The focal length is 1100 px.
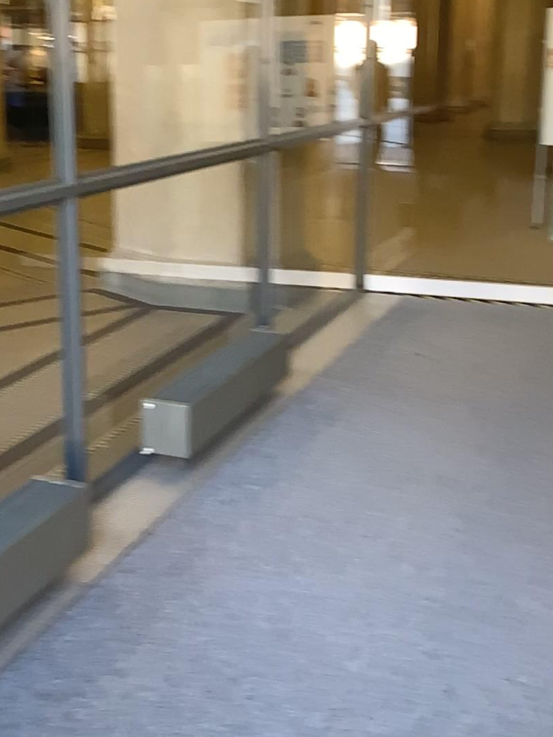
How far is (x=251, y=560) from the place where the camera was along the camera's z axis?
3461mm

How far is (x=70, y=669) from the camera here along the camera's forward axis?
284cm

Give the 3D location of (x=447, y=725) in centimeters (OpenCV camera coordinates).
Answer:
(39, 83, 266)

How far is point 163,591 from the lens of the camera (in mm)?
3250

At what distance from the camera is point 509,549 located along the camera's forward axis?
3.57 metres

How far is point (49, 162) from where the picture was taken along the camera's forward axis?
135 inches

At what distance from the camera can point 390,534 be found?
366 centimetres

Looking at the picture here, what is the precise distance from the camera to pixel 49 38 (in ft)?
10.9

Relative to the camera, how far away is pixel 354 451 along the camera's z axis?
173 inches

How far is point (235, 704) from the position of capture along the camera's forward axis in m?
2.71

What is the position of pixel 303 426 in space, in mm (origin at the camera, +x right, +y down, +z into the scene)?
(109, 240, 4671)

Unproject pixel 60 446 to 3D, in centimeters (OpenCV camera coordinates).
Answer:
(-71, 26, 357)
